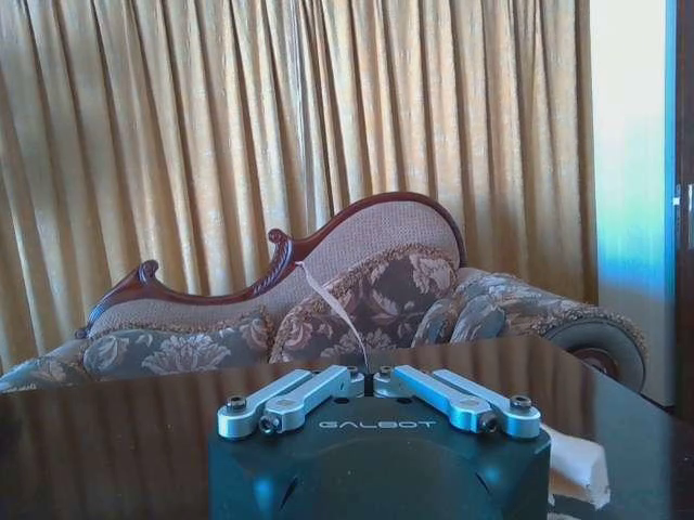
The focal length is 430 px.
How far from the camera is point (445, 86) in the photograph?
7.719 ft

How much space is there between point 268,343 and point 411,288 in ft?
1.929

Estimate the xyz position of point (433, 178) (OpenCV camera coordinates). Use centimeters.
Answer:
(51.9, -48.4, 242.8)

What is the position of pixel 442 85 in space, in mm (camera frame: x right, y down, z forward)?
(559, -991, 2352)

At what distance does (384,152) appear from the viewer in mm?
2380

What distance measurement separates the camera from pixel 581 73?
2.351 meters

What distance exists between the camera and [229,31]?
7.282 feet

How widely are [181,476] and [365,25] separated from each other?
2426 millimetres

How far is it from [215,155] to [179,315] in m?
0.958

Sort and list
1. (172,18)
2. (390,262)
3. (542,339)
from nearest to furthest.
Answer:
(542,339) → (390,262) → (172,18)

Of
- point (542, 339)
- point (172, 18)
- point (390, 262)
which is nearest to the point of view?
point (542, 339)

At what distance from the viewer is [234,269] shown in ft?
7.780

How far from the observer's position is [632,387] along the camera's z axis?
1.051 meters

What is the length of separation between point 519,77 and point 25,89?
2659mm

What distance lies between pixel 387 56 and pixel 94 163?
1.688 meters

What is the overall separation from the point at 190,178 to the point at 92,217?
0.579m

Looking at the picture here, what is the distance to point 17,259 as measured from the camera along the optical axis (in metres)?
2.285

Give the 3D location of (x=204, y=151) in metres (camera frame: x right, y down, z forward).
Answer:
(-0.742, -0.601, 2.276)

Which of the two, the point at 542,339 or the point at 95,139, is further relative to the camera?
the point at 95,139

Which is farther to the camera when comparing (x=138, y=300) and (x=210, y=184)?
(x=210, y=184)

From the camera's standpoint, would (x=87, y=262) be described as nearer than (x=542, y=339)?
No

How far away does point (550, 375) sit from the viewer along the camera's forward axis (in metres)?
0.550

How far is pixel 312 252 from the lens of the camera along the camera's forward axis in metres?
1.851
